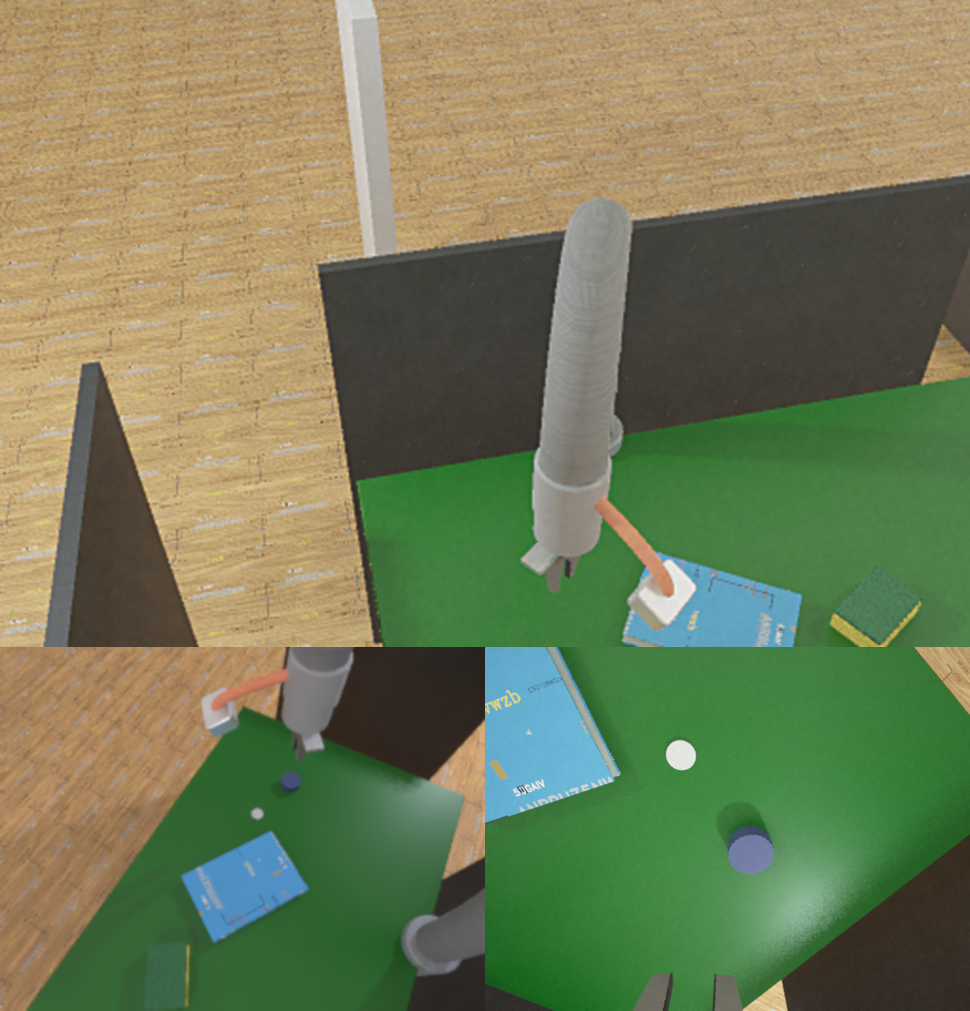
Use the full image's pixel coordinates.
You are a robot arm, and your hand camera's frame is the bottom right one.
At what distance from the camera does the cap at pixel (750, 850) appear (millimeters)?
251 millimeters
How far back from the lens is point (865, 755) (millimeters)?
233 millimeters
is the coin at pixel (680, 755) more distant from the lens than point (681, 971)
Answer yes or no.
no
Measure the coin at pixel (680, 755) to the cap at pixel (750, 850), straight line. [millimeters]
94 millimeters
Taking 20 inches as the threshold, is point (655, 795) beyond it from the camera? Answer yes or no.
no
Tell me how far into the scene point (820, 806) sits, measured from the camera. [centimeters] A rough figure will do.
25 centimeters
